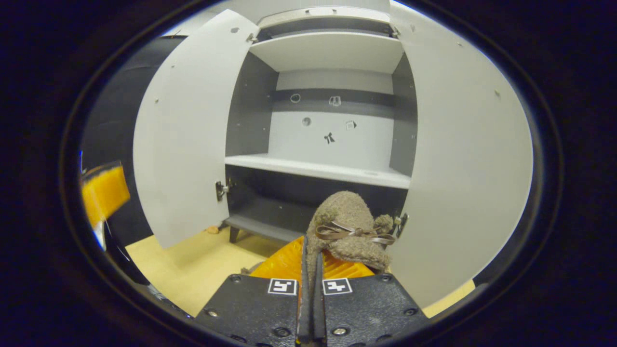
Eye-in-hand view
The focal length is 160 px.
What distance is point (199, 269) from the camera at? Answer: 268mm.
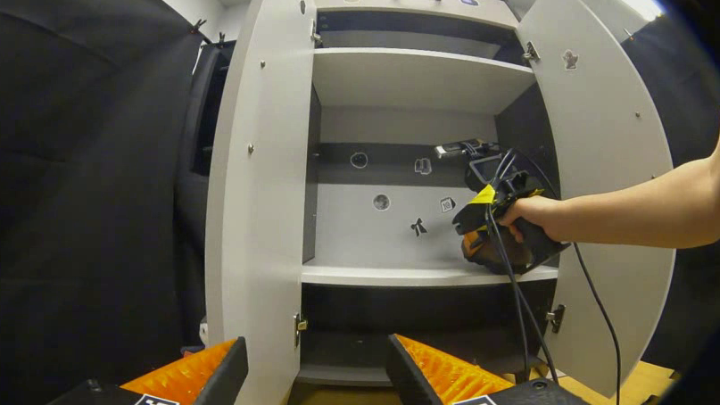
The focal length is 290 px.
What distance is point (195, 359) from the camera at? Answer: 99mm.
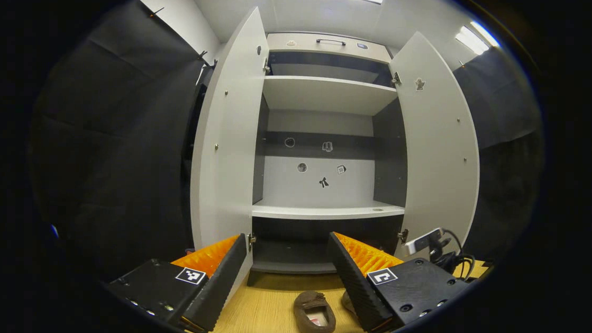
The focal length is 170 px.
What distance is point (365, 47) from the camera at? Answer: 473mm.
